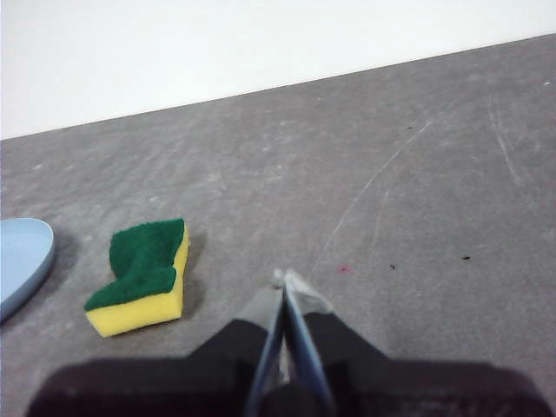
**Question:** From where this photo was taken, how far away is the spot at pixel (195,96)?
1. 784mm
2. 2319mm
3. 1348mm
4. 3988mm
**Answer:** 1

**Question:** Please determine how far apart the sponge at (143,274) and the spot at pixel (513,352) are.
1. 250mm
2. 136mm
**Answer:** 1

**Question:** Estimate depth: the spot at pixel (84,33).
1. 342mm
2. 498mm
3. 235mm
4. 726mm
**Answer:** 4

**Question:** which is nearer, the sponge at (143,274) or the spot at pixel (513,352)
1. the spot at pixel (513,352)
2. the sponge at (143,274)
**Answer:** 1

